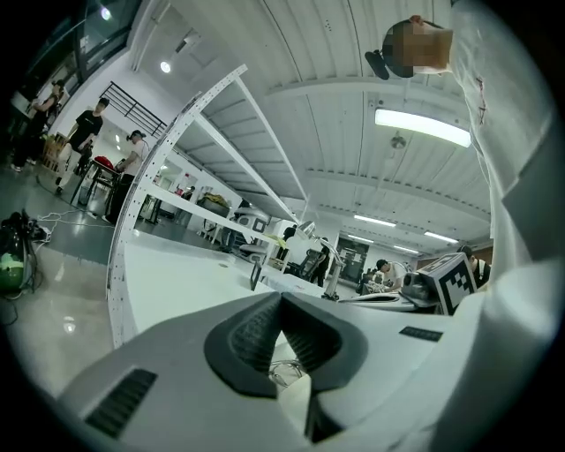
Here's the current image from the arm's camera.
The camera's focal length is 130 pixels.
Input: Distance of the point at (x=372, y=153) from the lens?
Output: 6.0 ft
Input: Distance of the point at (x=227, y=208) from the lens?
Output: 3.9 ft
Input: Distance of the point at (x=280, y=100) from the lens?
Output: 4.9 ft
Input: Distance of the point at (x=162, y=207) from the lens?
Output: 13.0 ft
